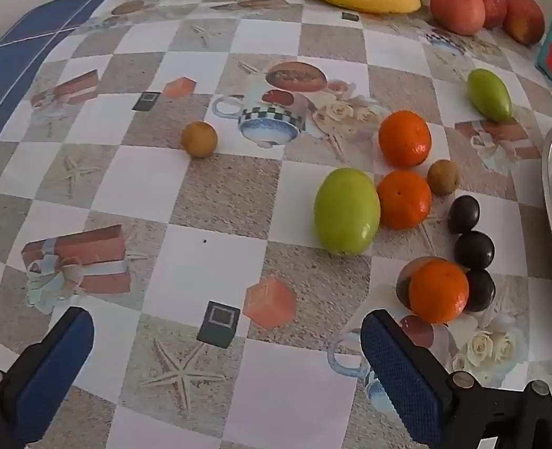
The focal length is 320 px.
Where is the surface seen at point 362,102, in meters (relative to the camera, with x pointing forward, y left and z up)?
(0.254, -0.076, 0.101)

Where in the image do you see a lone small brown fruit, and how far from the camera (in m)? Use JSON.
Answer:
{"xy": [199, 139], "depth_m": 0.214}

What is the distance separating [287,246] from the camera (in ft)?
0.660

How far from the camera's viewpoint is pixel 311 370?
168 millimetres

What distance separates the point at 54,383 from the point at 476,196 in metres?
0.272

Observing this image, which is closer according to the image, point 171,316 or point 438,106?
point 171,316

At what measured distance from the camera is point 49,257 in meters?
0.196

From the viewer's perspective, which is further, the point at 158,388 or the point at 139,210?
the point at 139,210

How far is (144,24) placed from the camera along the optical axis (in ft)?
1.030

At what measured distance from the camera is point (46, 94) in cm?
27.6

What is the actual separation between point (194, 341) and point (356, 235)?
11.0cm

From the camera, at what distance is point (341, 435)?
0.500ft

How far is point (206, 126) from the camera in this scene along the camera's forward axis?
0.217 m

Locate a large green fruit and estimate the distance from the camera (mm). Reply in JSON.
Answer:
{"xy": [346, 210], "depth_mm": 174}

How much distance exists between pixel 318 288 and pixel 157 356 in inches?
4.11

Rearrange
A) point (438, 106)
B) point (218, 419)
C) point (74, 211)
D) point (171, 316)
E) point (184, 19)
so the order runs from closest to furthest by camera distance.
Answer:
point (218, 419) < point (171, 316) < point (74, 211) < point (438, 106) < point (184, 19)

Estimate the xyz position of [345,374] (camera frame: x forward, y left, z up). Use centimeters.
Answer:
(16.7, -4.2, -8.4)

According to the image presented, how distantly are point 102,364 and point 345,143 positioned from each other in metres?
0.229

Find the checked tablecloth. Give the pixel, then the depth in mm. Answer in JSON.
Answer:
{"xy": [197, 65], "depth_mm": 276}

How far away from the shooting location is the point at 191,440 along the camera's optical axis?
0.150 metres
